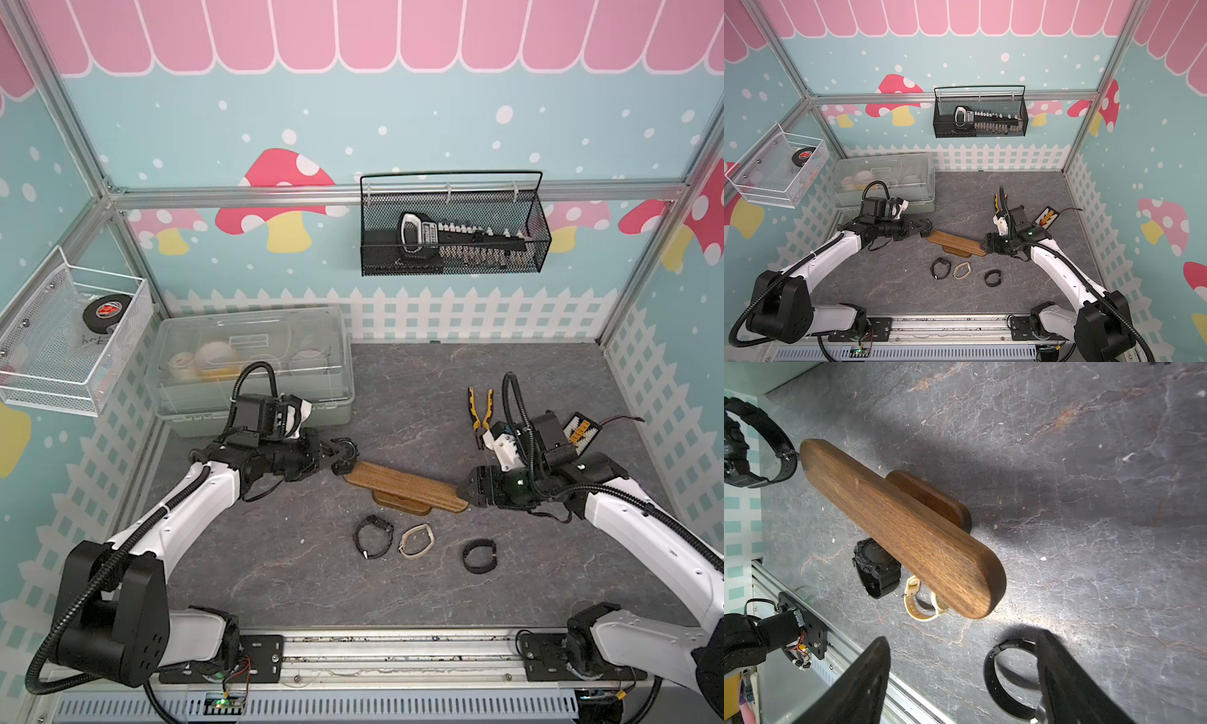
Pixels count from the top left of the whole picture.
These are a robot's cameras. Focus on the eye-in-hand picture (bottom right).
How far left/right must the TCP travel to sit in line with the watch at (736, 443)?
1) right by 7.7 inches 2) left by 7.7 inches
2) left by 7.7 inches
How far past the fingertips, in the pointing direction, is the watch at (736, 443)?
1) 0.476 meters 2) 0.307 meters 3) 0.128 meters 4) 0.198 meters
3) 0.128 meters
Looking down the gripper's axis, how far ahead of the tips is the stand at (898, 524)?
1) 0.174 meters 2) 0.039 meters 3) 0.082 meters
3) 0.082 meters
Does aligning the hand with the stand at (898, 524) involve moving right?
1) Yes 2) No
2) No
